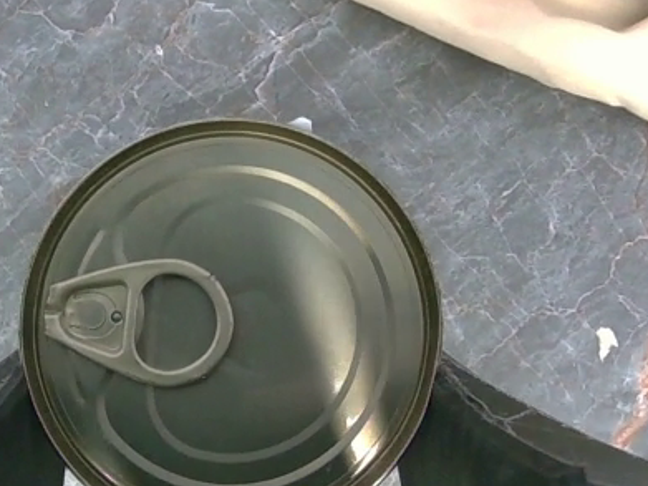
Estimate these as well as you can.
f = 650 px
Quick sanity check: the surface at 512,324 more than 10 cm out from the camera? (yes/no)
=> yes
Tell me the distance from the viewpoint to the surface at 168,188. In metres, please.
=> 0.12 m
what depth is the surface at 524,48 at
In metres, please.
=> 0.21 m
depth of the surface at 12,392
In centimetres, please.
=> 10 cm
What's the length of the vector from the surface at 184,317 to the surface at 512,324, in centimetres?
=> 15 cm
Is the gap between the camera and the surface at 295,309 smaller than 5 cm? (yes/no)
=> no
